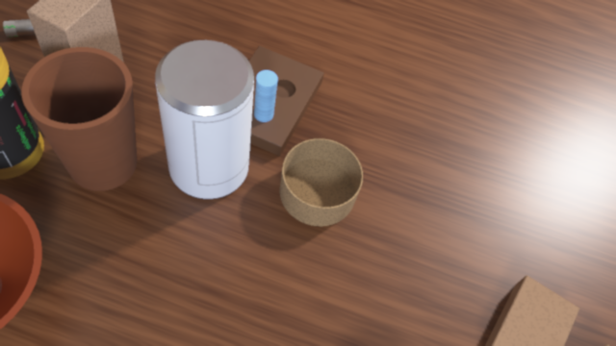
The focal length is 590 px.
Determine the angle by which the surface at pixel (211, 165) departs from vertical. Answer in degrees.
0 deg
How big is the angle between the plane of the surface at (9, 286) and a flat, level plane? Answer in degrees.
49 deg
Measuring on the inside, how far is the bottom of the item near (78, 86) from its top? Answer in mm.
96 mm
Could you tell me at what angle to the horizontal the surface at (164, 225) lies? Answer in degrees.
0 deg
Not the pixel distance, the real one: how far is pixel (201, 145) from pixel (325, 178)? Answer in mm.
131 mm
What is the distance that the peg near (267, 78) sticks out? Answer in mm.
48 mm
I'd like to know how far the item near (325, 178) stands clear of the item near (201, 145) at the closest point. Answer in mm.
29 mm
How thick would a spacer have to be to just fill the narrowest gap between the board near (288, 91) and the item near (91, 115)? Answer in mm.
67 mm
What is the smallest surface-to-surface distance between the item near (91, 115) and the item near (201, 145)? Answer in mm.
18 mm
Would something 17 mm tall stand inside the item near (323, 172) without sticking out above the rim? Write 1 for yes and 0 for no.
1
